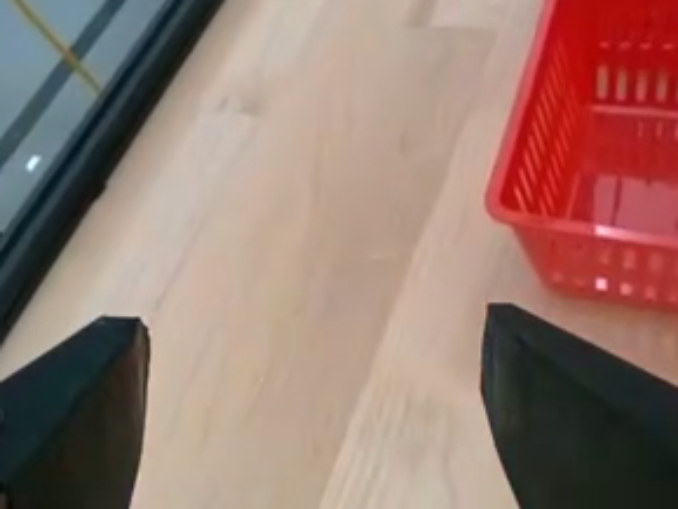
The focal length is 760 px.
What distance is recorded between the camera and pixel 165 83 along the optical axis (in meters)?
0.39

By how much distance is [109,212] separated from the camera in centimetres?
35.1

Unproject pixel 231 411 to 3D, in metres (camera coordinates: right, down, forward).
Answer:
(-0.041, 0.058, 0.281)

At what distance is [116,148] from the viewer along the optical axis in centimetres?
36.7

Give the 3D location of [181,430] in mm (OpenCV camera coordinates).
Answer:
(-59, 65, 281)

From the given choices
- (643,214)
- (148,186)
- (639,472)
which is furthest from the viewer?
(148,186)

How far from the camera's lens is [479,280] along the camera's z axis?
28.9 centimetres

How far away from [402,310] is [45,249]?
0.17m

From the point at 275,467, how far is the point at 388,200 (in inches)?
4.59

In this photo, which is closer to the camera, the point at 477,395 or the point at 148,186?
the point at 477,395

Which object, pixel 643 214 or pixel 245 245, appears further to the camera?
pixel 245 245

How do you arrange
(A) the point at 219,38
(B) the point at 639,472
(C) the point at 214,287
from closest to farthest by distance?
1. (B) the point at 639,472
2. (C) the point at 214,287
3. (A) the point at 219,38

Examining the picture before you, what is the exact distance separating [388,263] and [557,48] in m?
0.10

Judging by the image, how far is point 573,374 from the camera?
0.283 feet

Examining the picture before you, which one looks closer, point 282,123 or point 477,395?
point 477,395

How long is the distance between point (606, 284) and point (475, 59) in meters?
0.14

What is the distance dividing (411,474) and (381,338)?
1.98 inches

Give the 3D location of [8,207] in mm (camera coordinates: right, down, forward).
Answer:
(-739, -102, 1614)

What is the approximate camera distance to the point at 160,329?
1.010ft

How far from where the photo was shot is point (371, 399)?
0.894 feet

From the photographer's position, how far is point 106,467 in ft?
0.27

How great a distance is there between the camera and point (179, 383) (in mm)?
292

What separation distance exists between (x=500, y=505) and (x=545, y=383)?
0.553ft
